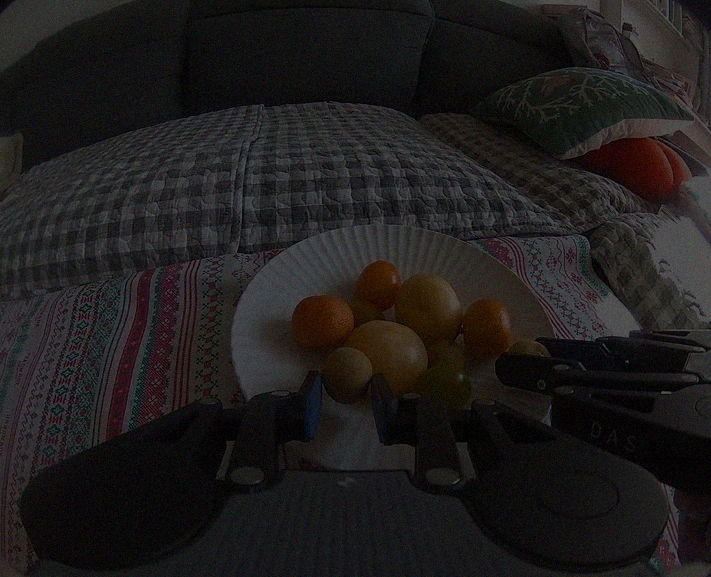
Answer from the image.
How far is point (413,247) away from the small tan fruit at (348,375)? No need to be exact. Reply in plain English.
Roughly 16 centimeters.
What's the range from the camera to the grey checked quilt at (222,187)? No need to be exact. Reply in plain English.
I'd estimate 30 centimeters.
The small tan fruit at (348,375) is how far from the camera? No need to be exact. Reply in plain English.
Looks like 15 centimeters.
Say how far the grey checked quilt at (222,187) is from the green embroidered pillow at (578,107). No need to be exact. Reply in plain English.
Approximately 52 centimeters.
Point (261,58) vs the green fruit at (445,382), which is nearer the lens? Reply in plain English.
Closer: the green fruit at (445,382)
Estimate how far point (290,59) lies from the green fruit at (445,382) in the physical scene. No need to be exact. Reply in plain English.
About 74 centimeters apart.
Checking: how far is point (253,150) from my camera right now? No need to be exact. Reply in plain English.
Its depth is about 37 centimeters.
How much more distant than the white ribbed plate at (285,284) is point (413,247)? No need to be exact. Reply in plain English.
About 4 centimeters.
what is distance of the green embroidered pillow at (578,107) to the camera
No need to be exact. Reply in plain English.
Approximately 35 centimeters.
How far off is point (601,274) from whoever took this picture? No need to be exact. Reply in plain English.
The depth is 30 centimeters.
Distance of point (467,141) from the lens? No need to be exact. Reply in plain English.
It's 55 centimeters away.
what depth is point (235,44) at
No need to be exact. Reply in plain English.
Point (235,44) sits about 55 centimeters away.
